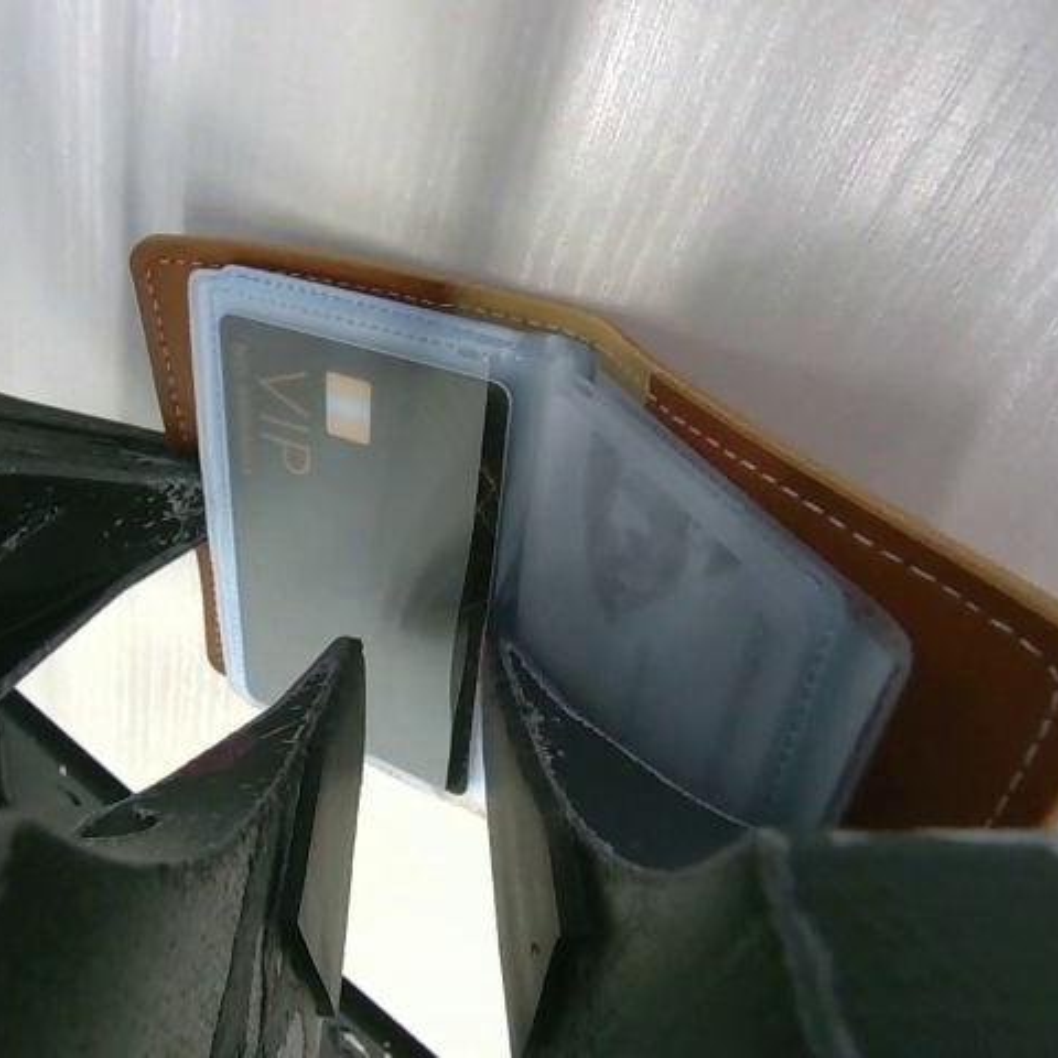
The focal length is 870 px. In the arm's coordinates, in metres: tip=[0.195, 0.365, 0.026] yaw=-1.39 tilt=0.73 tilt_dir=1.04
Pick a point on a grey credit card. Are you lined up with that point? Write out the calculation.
Grey credit card: at (364, 452)
Spot straight below the gripper: (430, 648)
Gap right in the picture ≈ -0.010 m
Gap up in the picture ≈ 0.033 m
Picture right, in the arm's axes = (cos(yaw), sin(yaw)) = (cos(-1.39), sin(-1.39)) = (0.180, -0.984)
Picture up, in the arm's axes = (-sin(yaw), cos(yaw)) = (0.984, 0.180)
Move = gap right × picture right + gap up × picture up = -0.010 × (0.180, -0.984) + 0.033 × (0.984, 0.180) = (0.031, 0.016) m
Target = tip + move = (0.195, 0.365) + (0.031, 0.016) = (0.226, 0.381) m
Length of the move = √(0.031² + 0.016²) = 0.035 m
Lined up (within 0.02 m)? 0.035 ≥ 0.02, so no
